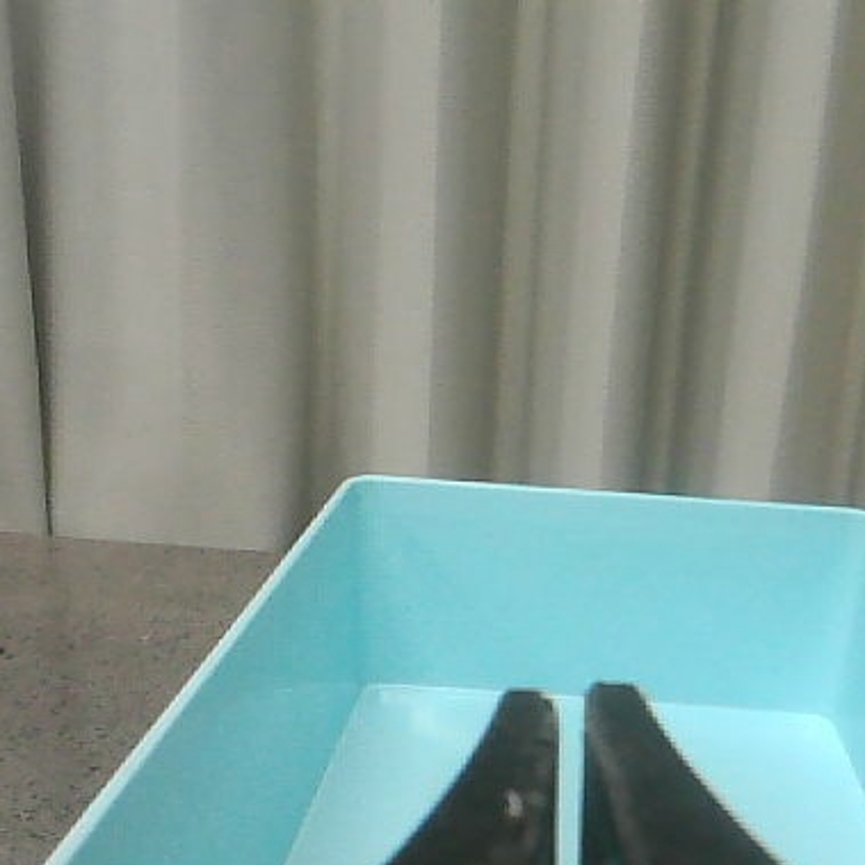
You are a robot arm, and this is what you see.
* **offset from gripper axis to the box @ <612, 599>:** 1.0 inches to the right / 5.8 inches down
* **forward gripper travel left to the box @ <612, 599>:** 14.3 inches
